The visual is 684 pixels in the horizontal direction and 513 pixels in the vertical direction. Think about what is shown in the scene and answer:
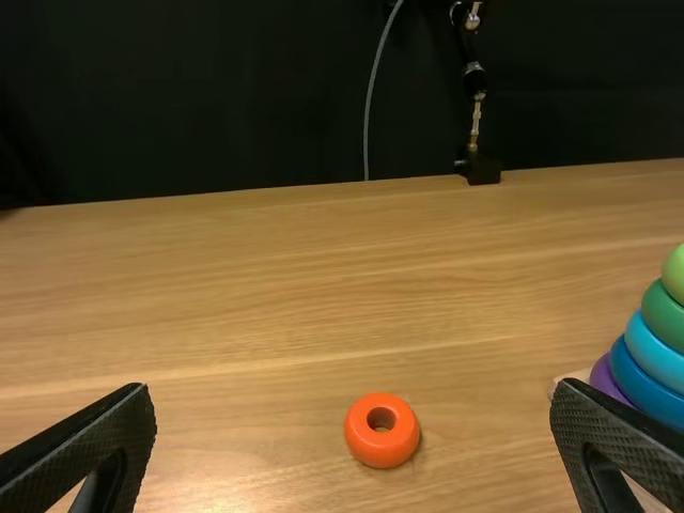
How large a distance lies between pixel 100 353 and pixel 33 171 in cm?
50.8

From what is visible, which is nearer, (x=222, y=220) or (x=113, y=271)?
(x=113, y=271)

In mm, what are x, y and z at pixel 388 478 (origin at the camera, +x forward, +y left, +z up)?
(228, -24, -123)

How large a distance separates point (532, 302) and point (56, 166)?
0.721 meters

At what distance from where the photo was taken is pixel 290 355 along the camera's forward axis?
12.32 inches

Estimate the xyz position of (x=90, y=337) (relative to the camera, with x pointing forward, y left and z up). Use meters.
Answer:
(0.338, 0.208, -0.068)

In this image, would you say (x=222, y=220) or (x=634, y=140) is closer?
(x=222, y=220)

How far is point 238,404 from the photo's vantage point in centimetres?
27.5

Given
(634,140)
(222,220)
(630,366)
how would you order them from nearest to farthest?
(630,366), (222,220), (634,140)

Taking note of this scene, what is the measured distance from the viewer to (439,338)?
1.062 ft

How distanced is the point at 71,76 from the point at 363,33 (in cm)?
43.3

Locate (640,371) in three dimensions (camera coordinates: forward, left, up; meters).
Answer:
(0.208, -0.149, -0.059)

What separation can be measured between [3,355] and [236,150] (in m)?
0.447

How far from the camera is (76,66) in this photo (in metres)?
0.598

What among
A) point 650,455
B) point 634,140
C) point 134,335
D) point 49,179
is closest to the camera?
point 650,455

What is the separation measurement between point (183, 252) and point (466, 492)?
1.179 ft

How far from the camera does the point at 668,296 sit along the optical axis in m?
0.193

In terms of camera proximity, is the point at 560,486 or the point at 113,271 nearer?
the point at 560,486

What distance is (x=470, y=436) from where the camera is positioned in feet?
0.815

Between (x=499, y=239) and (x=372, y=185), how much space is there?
0.216 meters

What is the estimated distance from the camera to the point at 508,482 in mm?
223

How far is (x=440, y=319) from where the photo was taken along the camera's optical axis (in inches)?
13.55

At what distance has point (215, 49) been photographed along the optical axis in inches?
23.84
